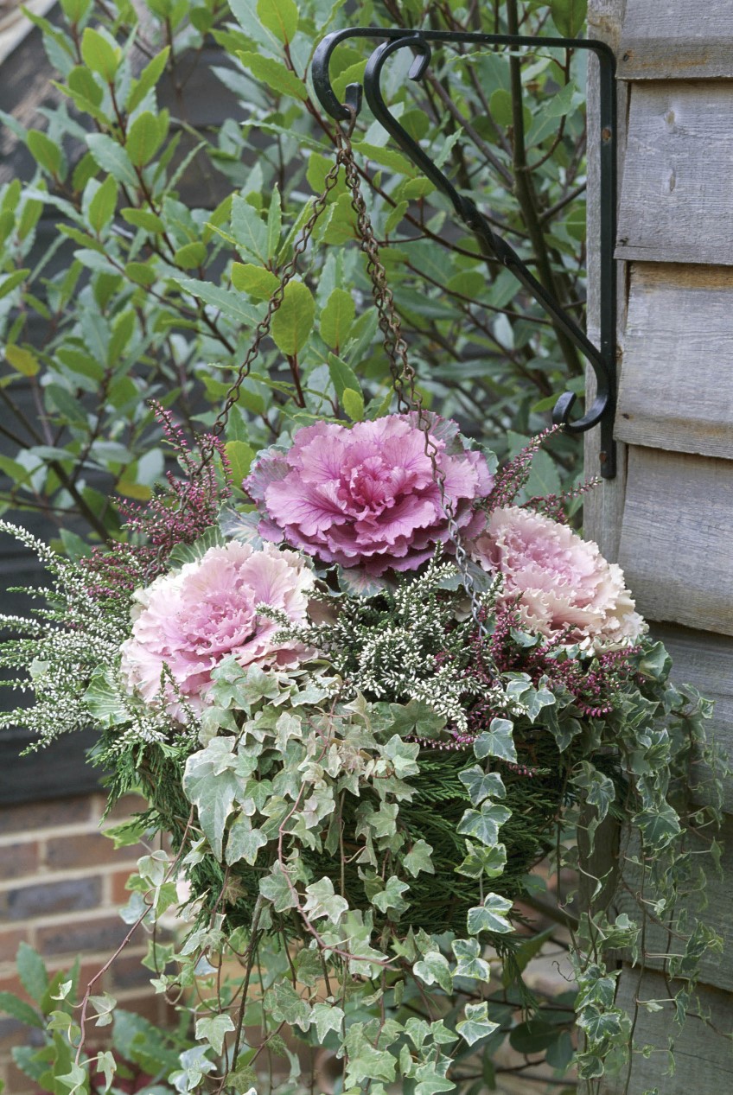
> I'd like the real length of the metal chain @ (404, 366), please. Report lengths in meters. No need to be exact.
around 0.36 meters
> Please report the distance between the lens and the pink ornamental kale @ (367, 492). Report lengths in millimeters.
around 1149 millimeters
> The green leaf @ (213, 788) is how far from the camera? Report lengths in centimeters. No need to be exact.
around 107 centimeters
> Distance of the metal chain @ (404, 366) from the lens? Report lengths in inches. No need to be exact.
around 46 inches
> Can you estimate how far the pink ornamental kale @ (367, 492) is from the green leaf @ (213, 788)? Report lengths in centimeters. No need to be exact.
around 23 centimeters
